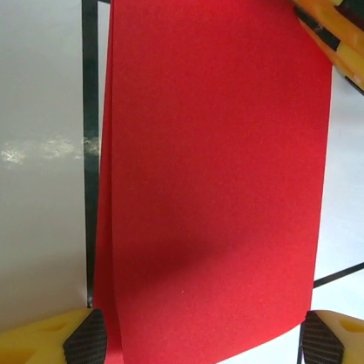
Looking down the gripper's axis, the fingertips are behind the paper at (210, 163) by 0.04 m.
